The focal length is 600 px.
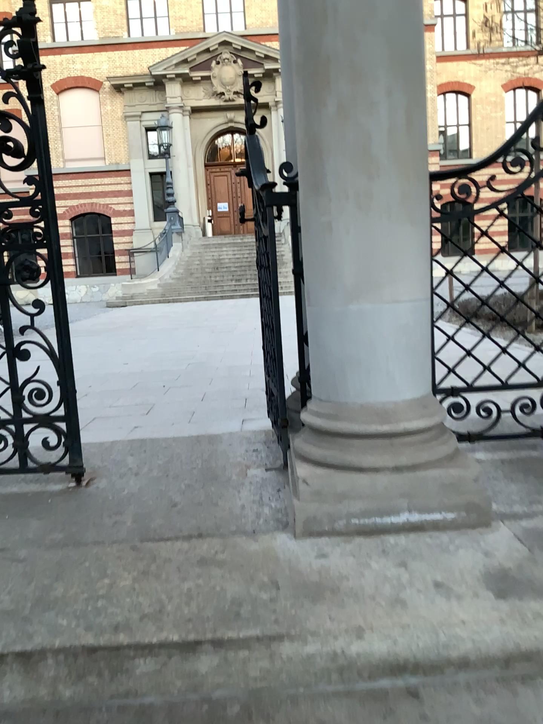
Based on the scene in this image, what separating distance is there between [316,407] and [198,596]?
2.20 ft

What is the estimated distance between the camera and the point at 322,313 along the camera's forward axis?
1.80m

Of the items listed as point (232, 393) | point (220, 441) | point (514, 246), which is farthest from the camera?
point (232, 393)

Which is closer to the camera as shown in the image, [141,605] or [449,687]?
[449,687]

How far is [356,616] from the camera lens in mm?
1362

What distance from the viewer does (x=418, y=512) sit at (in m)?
1.71

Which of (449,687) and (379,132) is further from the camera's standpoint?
(379,132)

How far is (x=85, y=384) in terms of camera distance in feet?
14.6

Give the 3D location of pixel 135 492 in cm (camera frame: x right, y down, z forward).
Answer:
(-49, 50, 219)

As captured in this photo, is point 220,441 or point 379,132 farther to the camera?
point 220,441

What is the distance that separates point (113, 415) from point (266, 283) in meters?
1.74

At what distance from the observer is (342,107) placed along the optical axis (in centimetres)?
168

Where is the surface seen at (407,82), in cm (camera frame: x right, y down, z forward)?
(39, -77, 171)

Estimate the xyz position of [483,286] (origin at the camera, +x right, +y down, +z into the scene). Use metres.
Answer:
(0.81, -0.26, 2.30)

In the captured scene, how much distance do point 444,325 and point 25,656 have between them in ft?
5.71

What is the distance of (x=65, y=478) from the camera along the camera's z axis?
2348 mm

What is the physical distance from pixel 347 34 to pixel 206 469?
5.28 ft

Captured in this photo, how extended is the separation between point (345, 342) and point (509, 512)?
71 centimetres

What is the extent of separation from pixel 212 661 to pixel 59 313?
56.6 inches

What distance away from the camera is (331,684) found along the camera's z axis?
1.23 metres

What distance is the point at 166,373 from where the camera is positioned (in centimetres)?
456

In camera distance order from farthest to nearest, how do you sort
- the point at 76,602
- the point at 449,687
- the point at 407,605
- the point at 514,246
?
1. the point at 514,246
2. the point at 76,602
3. the point at 407,605
4. the point at 449,687

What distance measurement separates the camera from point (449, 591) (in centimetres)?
140
